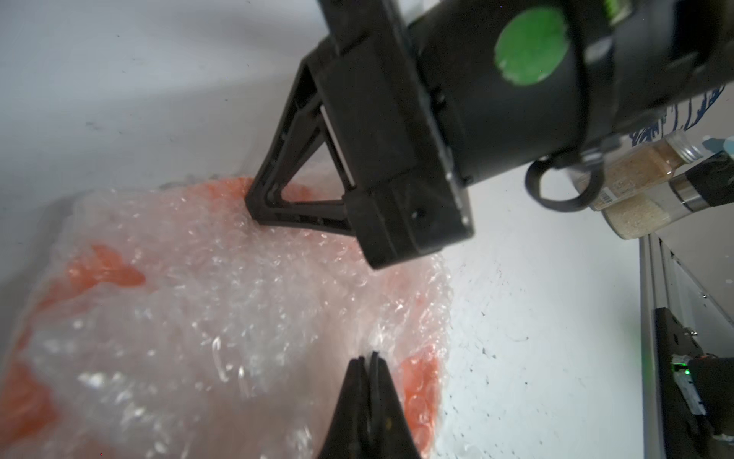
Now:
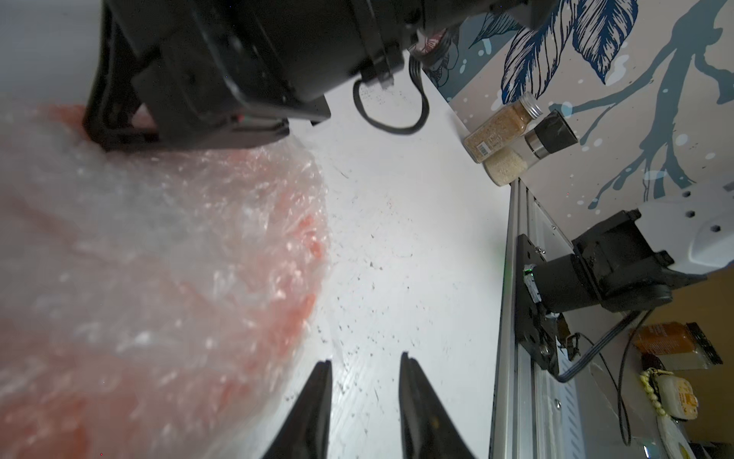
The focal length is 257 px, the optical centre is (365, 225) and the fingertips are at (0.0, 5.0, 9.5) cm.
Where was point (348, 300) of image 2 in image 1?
[461, 399]
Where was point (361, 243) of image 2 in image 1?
[471, 323]
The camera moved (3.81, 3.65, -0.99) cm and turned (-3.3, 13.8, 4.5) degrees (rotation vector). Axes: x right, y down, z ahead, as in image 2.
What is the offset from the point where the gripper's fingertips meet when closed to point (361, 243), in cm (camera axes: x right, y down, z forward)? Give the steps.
In image 1: (471, 323)
Lens distortion: small, but non-square pixels can throw off triangulation
Estimated depth ≈ 21.2 cm
Right of the camera = (x − centre x) × depth ÷ focal length = (361 − 365) × 21.2 ÷ 257 = -0.3 cm
Down from the camera = (y − centre y) × depth ÷ focal length = (243 − 225) × 21.2 ÷ 257 = 1.5 cm
From the fingertips = (right, down, depth) − fingertips = (-0.3, 1.5, 21.2) − (0.0, 5.0, 9.5) = (-0.3, -3.5, 11.7) cm
Is that point where the fingertips would close? no
